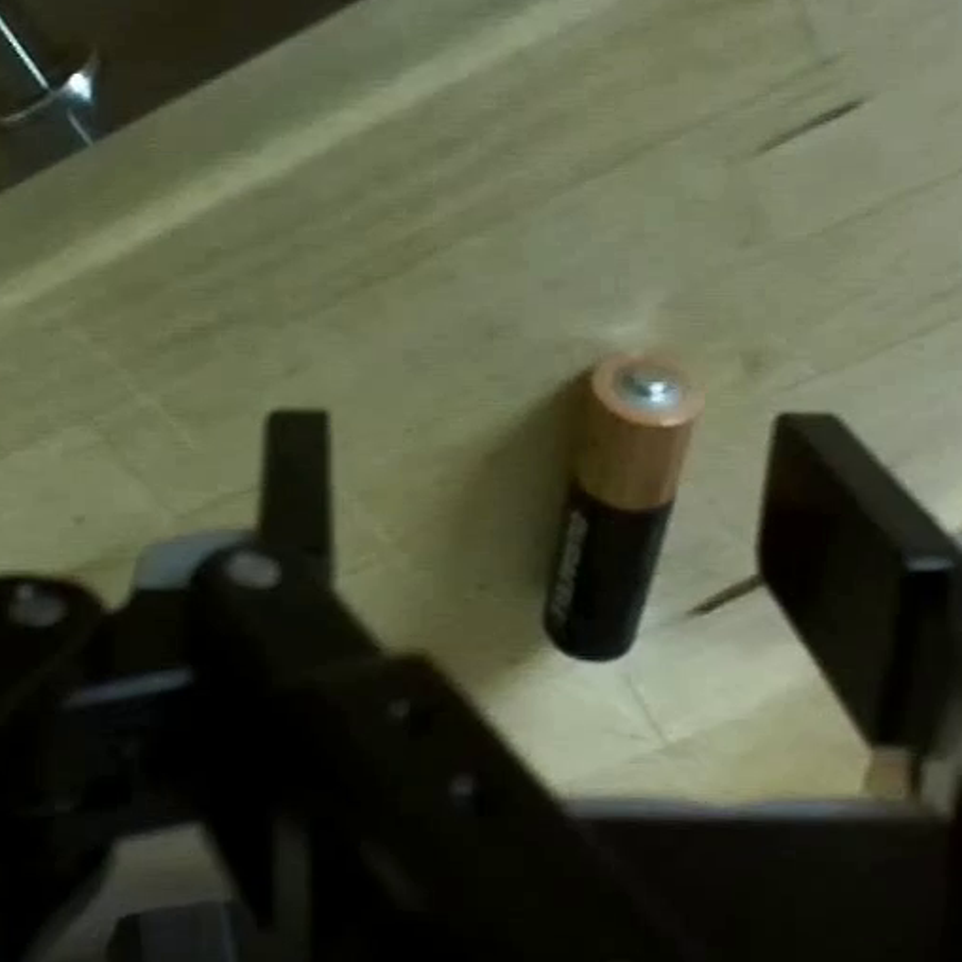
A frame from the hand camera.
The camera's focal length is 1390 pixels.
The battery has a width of 13 millimetres.
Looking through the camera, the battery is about 178 millimetres away.
